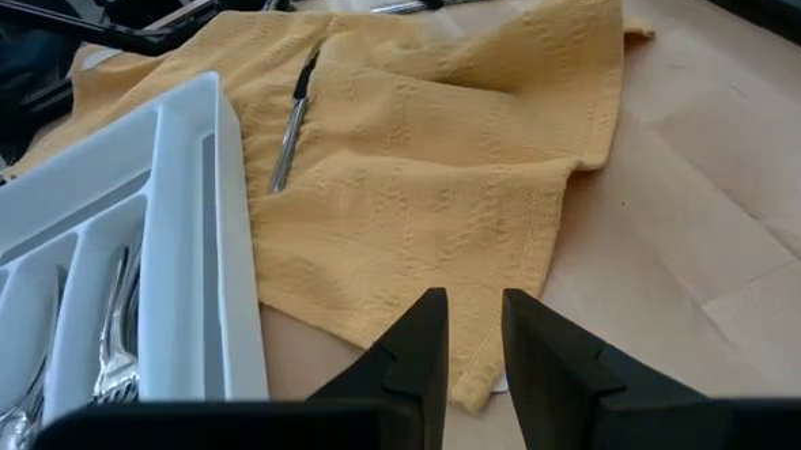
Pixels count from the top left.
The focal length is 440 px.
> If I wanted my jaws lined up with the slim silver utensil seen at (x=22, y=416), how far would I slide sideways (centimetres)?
25.0 cm to the left.
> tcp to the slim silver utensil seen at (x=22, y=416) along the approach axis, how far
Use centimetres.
Approximately 10.7 cm.
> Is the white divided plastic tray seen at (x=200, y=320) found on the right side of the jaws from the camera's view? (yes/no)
No.
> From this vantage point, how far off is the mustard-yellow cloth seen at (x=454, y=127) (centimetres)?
Approximately 30.2 cm.
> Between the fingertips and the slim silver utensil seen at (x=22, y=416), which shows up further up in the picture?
The fingertips.
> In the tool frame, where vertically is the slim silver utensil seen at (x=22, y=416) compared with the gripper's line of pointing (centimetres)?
13.3 cm down.
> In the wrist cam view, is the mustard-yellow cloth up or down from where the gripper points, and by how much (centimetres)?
1.9 cm up.
